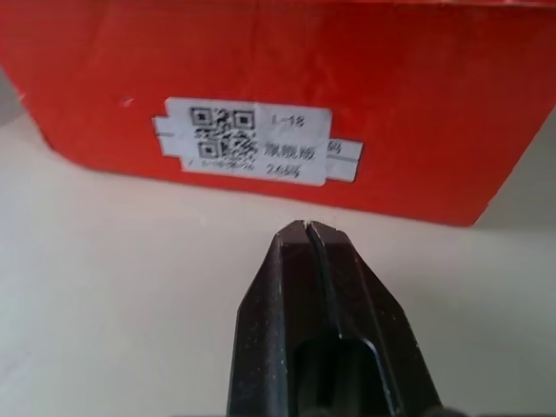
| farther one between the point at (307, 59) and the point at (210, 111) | the point at (210, 111) |
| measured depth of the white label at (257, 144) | 12.5 centimetres |
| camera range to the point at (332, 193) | 13.5 centimetres |
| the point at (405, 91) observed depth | 9.8 centimetres |
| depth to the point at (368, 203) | 13.4 centimetres |
